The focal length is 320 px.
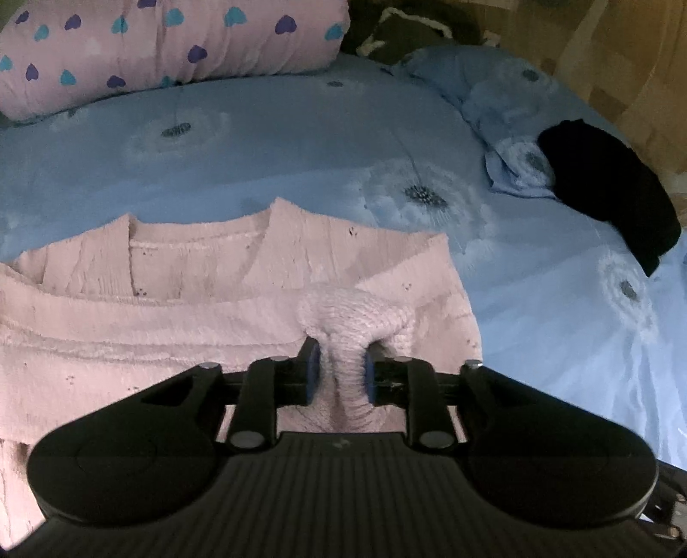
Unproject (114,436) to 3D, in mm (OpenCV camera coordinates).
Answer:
(-50, 36, 50)

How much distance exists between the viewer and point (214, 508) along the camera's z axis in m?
0.039

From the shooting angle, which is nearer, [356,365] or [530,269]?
[356,365]

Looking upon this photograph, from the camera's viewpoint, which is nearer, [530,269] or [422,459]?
[422,459]

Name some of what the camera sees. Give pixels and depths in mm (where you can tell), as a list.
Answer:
- black garment (610, 190): 382 mm
- blue pillow (494, 98): 526 mm
- blue bedsheet (278, 151): 388 mm
- wooden floor (622, 51)
- pink knit sweater (180, 301): 222 mm

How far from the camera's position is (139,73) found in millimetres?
461

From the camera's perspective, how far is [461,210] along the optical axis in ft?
1.130

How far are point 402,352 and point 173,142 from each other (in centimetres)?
43.0

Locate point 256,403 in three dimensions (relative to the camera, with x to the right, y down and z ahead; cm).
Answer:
(-2.2, 3.4, 7.5)

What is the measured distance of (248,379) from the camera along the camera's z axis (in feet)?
0.287

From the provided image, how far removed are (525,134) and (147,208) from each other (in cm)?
55.2

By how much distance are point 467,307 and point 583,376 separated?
0.471 feet

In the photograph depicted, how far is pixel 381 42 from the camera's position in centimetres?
77.6

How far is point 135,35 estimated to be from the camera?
0.389m

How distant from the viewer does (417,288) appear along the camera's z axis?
0.805ft

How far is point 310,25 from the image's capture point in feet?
1.629

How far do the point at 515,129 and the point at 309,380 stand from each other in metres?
0.543

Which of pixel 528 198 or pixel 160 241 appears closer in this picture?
pixel 160 241
